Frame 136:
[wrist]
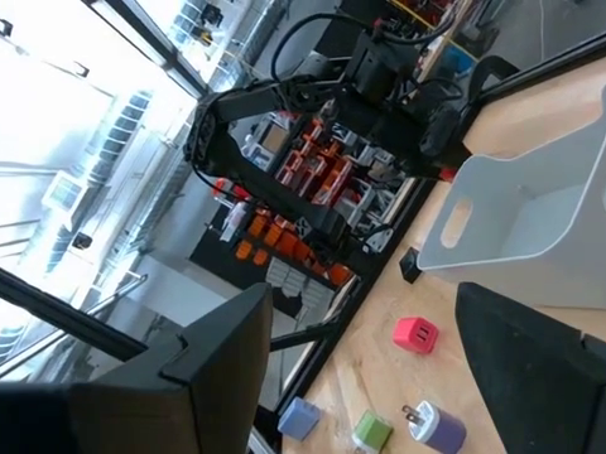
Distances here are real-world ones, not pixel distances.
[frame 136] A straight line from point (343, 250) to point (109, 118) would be 3.90m long.
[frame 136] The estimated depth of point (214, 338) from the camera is 0.07m.
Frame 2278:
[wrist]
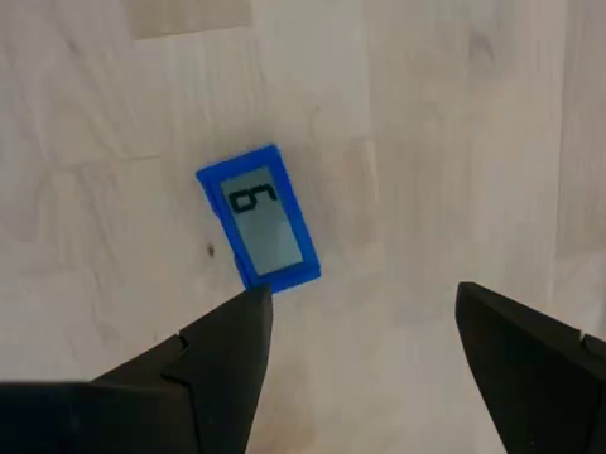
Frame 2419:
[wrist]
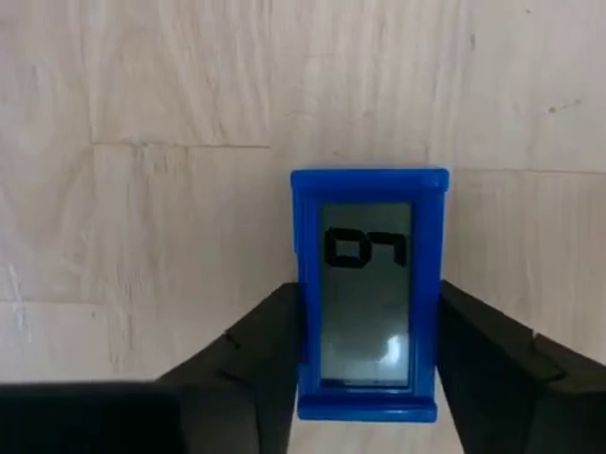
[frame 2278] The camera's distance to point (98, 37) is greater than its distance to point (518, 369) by 0.09m.
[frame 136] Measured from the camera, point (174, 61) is 3.40m away.
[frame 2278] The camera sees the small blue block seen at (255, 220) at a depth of 0.17m.
